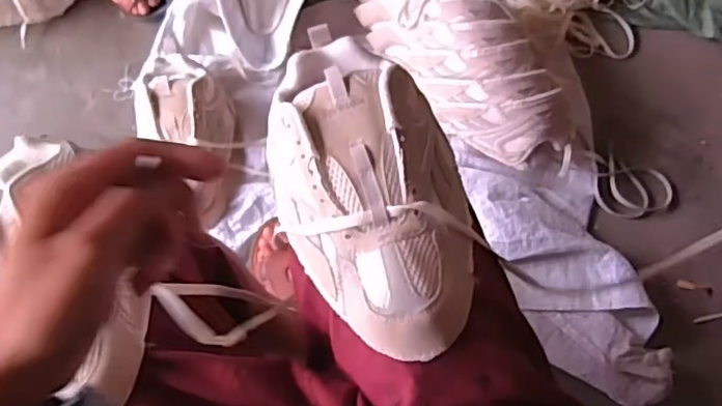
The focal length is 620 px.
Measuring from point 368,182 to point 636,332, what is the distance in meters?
0.644

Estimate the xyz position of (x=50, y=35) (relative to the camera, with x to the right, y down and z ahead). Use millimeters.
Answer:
(-534, -288, 1070)

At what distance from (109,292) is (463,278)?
9.66 inches

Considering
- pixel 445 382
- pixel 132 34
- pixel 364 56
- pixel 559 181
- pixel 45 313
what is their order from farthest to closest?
pixel 132 34 > pixel 559 181 > pixel 364 56 > pixel 445 382 > pixel 45 313

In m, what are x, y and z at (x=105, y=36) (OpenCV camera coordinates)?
(-0.442, -0.288, 1.075)

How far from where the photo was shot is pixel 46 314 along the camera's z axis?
0.850 ft

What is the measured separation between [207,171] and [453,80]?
0.662 m

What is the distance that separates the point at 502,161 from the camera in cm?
93.4

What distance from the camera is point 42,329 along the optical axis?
259 mm

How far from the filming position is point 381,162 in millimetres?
438

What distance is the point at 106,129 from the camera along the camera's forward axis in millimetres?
1035

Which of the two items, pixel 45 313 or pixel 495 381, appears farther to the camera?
pixel 495 381

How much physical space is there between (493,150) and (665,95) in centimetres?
35.9

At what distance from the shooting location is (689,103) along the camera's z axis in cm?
106.1

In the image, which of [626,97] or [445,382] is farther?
[626,97]

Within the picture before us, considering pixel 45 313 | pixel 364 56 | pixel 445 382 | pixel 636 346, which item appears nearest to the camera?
pixel 45 313

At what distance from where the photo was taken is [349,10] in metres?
1.078

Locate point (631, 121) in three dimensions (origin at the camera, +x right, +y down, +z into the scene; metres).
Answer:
(0.448, -0.135, 1.031)

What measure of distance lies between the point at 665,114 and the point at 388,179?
31.92 inches

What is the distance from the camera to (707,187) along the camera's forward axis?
1.009m

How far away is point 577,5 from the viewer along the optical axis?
3.424ft

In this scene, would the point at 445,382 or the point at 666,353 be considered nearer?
the point at 445,382

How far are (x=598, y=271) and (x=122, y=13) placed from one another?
35.49 inches
